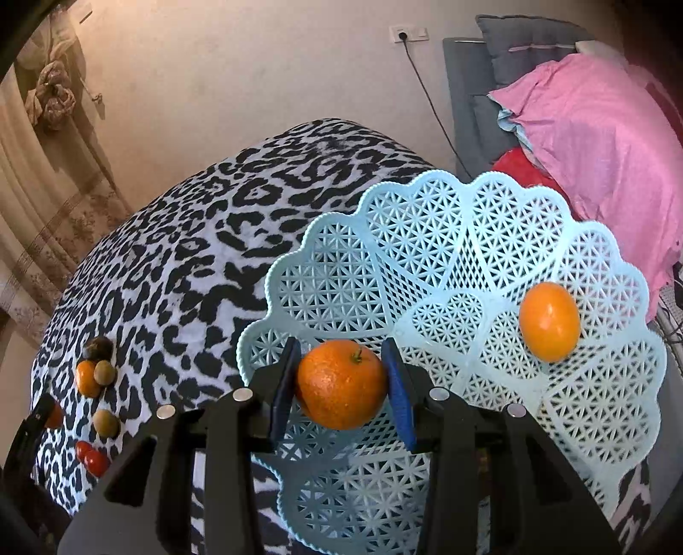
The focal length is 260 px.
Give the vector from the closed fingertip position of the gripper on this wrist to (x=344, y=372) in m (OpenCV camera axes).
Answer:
(0.001, -0.003, -0.037)

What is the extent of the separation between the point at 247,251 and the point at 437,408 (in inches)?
8.44

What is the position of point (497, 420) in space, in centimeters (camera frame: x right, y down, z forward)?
(5.1, 4.5, 6.4)

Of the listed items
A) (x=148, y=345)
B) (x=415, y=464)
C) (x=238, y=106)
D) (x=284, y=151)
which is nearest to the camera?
(x=415, y=464)

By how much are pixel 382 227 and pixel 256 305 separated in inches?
4.36

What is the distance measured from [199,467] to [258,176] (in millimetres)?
343

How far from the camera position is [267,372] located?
0.302 ft

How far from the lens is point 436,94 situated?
955mm

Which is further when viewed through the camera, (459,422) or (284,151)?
(284,151)

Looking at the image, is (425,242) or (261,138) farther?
(261,138)

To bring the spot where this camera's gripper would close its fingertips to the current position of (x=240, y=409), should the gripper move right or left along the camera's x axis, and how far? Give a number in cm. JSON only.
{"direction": "left", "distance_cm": 3.1}

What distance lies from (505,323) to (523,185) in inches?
39.20

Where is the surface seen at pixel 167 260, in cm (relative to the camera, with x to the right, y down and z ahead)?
(-20.6, -2.3, 26.7)

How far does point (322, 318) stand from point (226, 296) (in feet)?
0.361

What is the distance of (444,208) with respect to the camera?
152mm

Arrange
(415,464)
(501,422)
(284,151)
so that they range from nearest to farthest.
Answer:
(501,422), (415,464), (284,151)

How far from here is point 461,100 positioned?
90.9cm

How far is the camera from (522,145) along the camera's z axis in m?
0.765

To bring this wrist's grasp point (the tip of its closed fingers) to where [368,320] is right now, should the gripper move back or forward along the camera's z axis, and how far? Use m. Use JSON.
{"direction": "forward", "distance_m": 0.025}

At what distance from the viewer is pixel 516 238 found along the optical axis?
5.26 inches

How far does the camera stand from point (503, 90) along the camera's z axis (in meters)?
0.737

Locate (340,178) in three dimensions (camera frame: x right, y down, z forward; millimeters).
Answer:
(3, -111, 273)

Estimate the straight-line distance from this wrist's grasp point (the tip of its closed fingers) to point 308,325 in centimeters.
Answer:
2.2

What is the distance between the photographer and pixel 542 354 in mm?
101

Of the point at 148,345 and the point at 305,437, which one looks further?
the point at 148,345

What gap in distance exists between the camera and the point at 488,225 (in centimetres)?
14.4

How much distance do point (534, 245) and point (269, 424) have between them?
0.164 metres
